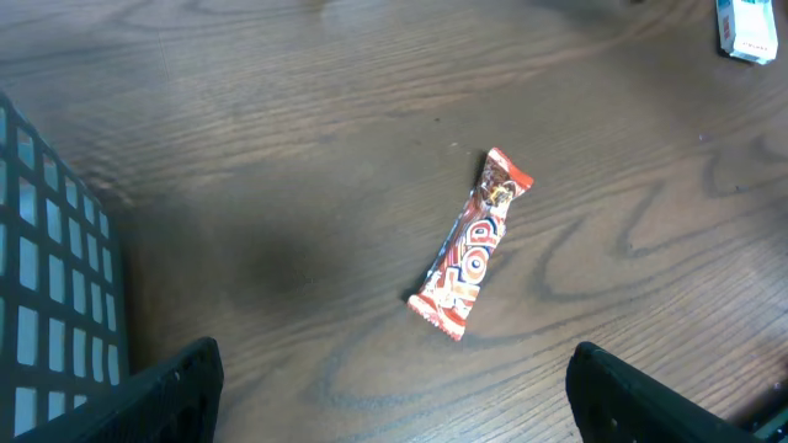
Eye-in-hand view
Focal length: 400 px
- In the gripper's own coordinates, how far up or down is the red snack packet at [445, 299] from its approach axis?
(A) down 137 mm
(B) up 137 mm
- A
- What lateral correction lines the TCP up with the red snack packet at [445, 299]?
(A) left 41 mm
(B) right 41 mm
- B
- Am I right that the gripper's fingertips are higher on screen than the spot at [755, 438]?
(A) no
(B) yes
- B
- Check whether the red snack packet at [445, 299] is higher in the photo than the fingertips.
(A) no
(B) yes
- B
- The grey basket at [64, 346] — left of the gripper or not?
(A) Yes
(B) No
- A
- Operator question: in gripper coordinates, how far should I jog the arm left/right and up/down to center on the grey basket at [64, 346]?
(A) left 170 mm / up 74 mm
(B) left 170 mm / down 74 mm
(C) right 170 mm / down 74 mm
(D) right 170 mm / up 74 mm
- B
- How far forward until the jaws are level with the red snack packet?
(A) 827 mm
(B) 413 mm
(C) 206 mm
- C
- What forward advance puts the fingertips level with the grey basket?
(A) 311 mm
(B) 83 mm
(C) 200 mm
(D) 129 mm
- B
